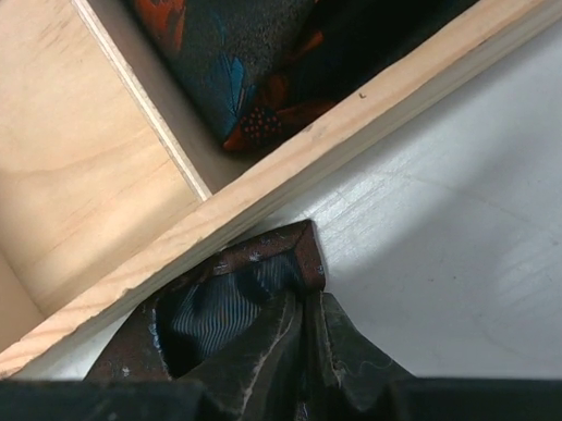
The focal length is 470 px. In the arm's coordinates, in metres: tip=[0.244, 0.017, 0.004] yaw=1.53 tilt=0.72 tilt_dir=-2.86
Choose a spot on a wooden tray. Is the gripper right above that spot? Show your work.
Wooden tray: pixel (51, 189)
Spot straight below the gripper: (305, 295)
Offset right in the picture ≈ -0.093 m
Offset up in the picture ≈ 0.032 m
Picture right, in the arm's axes = (cos(yaw), sin(yaw)) = (cos(1.53), sin(1.53)) = (0.041, 0.999)
Picture up, in the arm's axes = (-sin(yaw), cos(yaw)) = (-0.999, 0.041)
Move = offset right · picture right + offset up · picture up = -0.093 · (0.041, 0.999) + 0.032 · (-0.999, 0.041) = (-0.036, -0.092) m
Target = tip + move = (0.244, 0.017) + (-0.036, -0.092) = (0.208, -0.075) m
Distance to move = √((-0.036)² + (-0.092)²) = 0.099 m
Lined up (within 0.02 m)? 0.099 ≥ 0.02, so no
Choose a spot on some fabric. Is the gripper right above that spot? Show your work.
Fabric: pixel (272, 46)
Spot straight below the gripper: (305, 295)
Offset right in the picture ≈ 0.008 m (measured in the arm's xy plane; from this camera angle, the point appears left of the landing spot)
Offset up in the picture ≈ 0.065 m
Picture right, in the arm's axes = (cos(yaw), sin(yaw)) = (cos(1.53), sin(1.53)) = (0.041, 0.999)
Picture up, in the arm's axes = (-sin(yaw), cos(yaw)) = (-0.999, 0.041)
Move = offset right · picture right + offset up · picture up = 0.008 · (0.041, 0.999) + 0.065 · (-0.999, 0.041) = (-0.065, 0.011) m
Target = tip + move = (0.244, 0.017) + (-0.065, 0.011) = (0.179, 0.028) m
Distance to move = √((-0.065)² + 0.011²) = 0.066 m
Lined up (within 0.02 m)? 0.066 ≥ 0.02, so no
